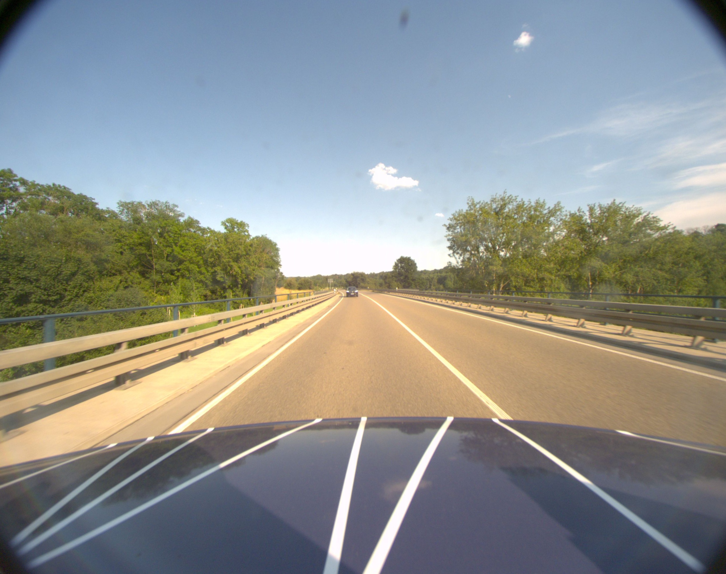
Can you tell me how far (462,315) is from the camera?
13013 millimetres

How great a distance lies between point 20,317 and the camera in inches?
691

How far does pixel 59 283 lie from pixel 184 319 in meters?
23.7

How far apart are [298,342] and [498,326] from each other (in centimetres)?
719

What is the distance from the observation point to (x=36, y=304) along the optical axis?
18.1 meters

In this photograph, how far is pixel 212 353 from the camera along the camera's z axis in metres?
6.19

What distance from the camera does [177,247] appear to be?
47.6 metres

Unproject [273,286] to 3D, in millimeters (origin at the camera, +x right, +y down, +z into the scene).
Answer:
(-24696, -1000, 69512)

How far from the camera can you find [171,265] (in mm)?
46060

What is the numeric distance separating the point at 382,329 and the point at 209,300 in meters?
58.6

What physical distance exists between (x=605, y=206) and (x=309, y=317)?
69.8 metres

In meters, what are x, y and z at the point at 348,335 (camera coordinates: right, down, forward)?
(-0.53, 1.57, 8.74)

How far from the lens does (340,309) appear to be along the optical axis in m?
18.5

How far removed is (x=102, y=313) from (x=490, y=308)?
27856mm

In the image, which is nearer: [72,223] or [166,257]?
[72,223]

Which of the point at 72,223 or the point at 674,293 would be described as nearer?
the point at 72,223

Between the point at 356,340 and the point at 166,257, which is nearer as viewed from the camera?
the point at 356,340

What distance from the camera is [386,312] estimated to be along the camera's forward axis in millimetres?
15449

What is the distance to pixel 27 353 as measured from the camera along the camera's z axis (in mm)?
14892

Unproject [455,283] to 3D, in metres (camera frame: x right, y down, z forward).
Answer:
(17.61, -1.29, 49.21)

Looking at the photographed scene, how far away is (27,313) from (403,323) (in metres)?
25.1

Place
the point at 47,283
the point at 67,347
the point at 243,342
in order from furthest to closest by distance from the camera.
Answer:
the point at 47,283 > the point at 67,347 > the point at 243,342

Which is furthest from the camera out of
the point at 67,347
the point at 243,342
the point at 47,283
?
the point at 47,283
